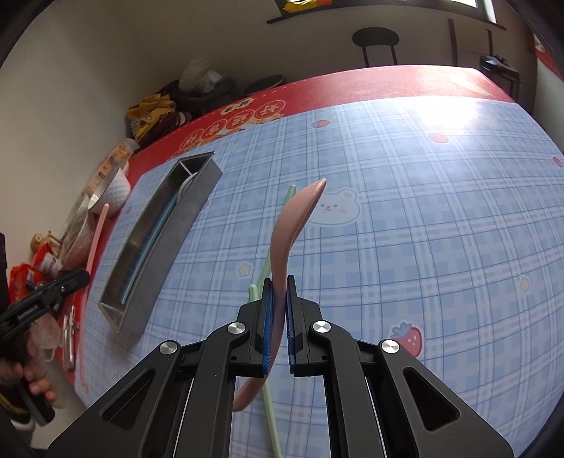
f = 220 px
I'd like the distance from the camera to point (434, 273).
approximately 14cm
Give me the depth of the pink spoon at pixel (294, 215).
approximately 11cm
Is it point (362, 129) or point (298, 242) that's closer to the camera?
point (298, 242)
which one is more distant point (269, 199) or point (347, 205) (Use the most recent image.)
point (269, 199)
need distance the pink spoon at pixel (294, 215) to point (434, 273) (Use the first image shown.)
approximately 13cm
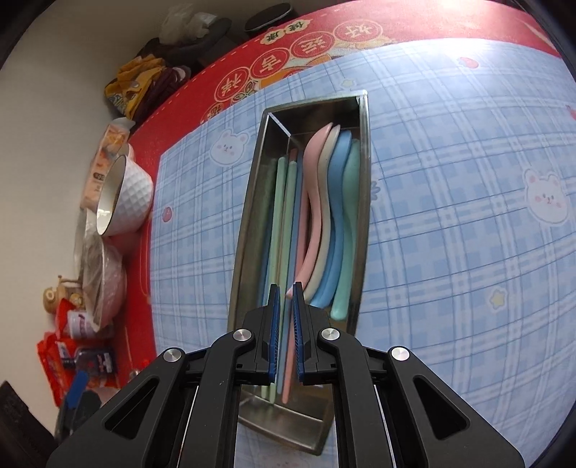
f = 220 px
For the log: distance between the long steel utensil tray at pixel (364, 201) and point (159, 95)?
approximately 71cm
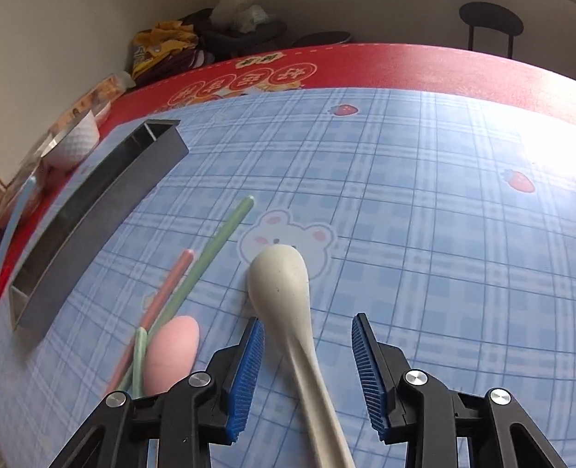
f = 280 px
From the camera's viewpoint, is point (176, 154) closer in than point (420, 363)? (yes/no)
no
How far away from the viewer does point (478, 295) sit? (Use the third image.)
approximately 13cm
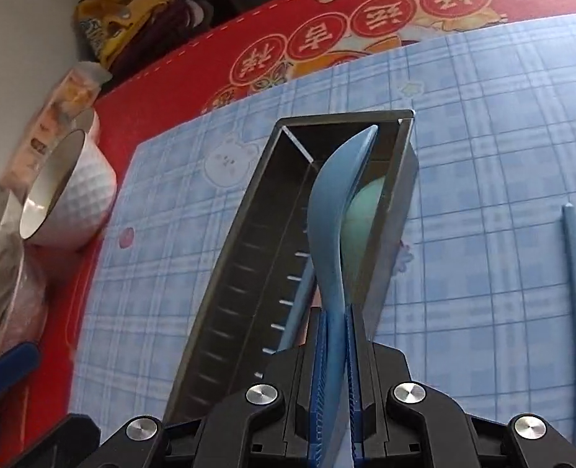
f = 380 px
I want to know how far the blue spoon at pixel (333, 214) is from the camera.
approximately 12cm
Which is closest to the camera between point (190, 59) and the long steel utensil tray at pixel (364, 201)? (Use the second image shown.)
the long steel utensil tray at pixel (364, 201)
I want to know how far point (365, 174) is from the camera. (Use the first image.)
approximately 22cm
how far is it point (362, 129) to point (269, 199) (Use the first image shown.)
approximately 17cm
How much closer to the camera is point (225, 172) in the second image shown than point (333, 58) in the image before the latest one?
13cm
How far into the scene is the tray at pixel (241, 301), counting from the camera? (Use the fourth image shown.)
approximately 23cm
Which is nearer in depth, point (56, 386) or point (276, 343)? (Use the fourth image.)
point (276, 343)
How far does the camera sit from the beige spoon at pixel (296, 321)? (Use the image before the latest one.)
approximately 14cm
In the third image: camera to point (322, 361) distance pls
approximately 13cm
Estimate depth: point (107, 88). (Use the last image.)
approximately 69cm
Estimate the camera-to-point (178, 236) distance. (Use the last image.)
approximately 32cm
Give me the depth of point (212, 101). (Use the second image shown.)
approximately 31cm
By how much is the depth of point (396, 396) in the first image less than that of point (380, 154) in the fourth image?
18cm
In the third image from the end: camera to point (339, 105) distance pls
approximately 15cm
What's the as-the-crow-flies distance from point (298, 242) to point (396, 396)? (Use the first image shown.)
approximately 18cm
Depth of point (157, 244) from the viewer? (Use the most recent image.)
approximately 33cm
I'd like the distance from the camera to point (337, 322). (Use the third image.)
approximately 15cm
